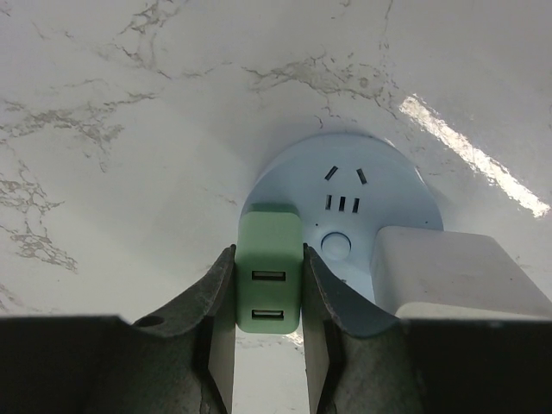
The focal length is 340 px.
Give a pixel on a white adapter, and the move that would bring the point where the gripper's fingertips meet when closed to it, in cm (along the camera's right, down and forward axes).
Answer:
[457,268], offset (7.5, 0.4, -1.5)

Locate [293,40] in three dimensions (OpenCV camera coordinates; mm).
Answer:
(9, -80, 160)

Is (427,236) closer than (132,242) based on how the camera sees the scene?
Yes

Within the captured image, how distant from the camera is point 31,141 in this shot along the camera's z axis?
0.673 feet

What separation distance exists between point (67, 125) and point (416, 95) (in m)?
0.19

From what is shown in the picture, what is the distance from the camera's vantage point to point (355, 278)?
0.551ft

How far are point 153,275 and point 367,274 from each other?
0.15 metres

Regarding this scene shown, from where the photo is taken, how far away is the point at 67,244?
0.23 m

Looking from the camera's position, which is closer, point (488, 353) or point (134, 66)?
point (488, 353)

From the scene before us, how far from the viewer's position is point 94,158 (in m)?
0.20

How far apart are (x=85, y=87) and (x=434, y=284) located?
7.87 inches

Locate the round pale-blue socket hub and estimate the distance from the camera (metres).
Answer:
(345, 194), 0.154 metres

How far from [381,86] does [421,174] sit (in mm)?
50

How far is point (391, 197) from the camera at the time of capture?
0.502 ft

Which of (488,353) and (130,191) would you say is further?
(130,191)

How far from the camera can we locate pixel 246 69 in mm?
169

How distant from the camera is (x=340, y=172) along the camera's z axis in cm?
15.2

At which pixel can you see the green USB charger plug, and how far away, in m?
(269, 272), 0.128 m

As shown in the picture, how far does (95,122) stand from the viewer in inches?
7.62

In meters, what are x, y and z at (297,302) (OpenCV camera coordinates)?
(0.009, 0.037, 0.130)
